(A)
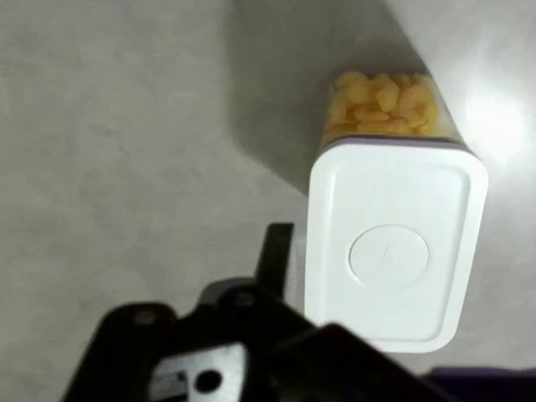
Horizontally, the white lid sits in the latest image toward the right.
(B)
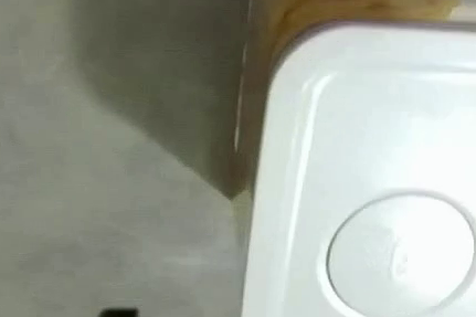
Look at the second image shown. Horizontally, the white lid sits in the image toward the right.
